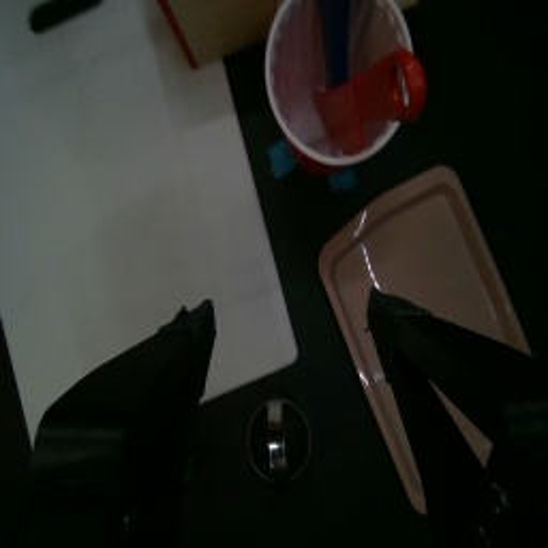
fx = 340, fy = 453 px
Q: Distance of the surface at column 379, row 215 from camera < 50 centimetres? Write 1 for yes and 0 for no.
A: 1
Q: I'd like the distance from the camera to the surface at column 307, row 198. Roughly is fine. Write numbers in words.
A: thirty-two centimetres
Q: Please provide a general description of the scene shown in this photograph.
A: The dimly lit photograph shows a dark surface viewed from above, with a large white board on the left and a shallow pinkish tray on the right. A white-rimmed container holding a red item and a blue item stands near the top, beside part of a cardboard-coloured box. A small round object with a shiny metallic strip lies near the bottom, between the dark fingers of a gripper.
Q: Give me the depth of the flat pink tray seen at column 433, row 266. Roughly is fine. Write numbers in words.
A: thirty-three centimetres
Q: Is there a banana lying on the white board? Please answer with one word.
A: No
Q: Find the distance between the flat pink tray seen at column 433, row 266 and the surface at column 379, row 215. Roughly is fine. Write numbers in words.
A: seven centimetres
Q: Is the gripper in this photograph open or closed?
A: The gripper is open.
